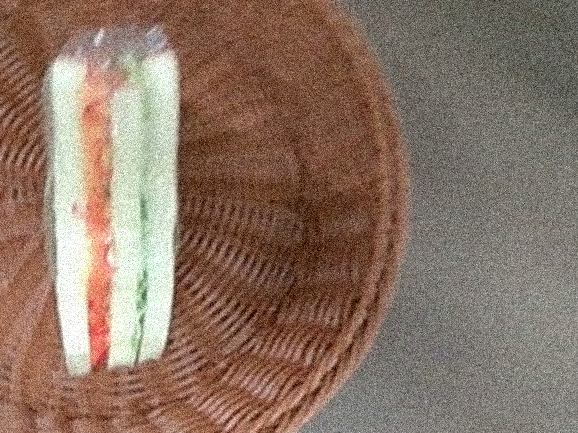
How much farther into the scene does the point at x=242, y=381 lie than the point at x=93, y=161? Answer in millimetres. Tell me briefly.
Estimated 75 mm.
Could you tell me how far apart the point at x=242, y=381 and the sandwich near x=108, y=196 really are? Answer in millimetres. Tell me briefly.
Just about 118 mm.
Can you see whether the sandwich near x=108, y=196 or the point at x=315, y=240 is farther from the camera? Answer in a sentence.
I think the point at x=315, y=240.
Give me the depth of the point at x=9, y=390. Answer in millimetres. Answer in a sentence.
The camera is 387 mm from the point at x=9, y=390.
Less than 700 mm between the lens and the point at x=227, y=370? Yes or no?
yes
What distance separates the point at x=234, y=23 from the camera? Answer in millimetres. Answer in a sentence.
It's roughly 444 mm from the lens.
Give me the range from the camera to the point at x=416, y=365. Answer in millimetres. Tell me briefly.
Depth: 447 mm.
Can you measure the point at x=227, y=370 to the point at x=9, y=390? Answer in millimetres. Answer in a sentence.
It comes to 104 mm.
